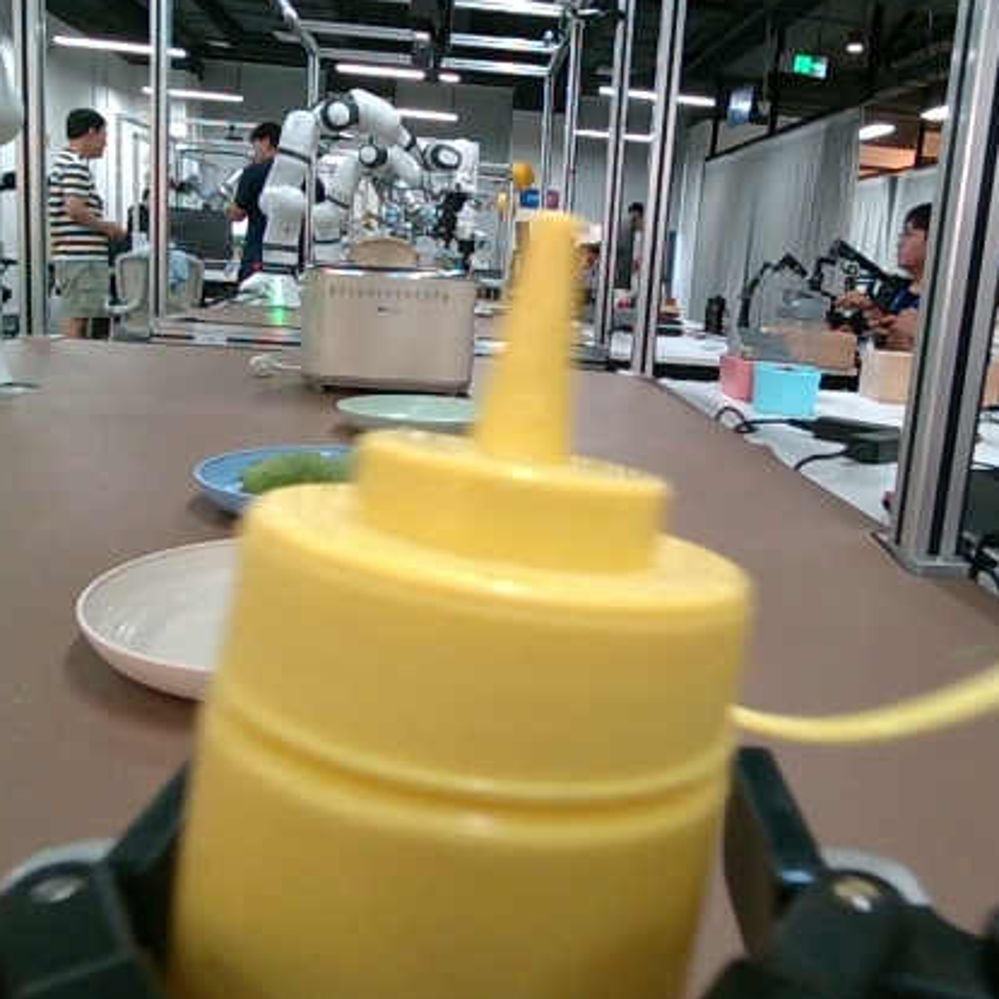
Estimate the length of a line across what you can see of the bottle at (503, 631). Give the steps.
Physical span ≈ 5.8 cm
Opposite edges: (234, 592), (741, 667)
Apparent span = √((741 − 234)² + (667 − 592)²) = 513 px
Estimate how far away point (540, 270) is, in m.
0.107
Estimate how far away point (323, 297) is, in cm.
130.4
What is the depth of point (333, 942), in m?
0.094
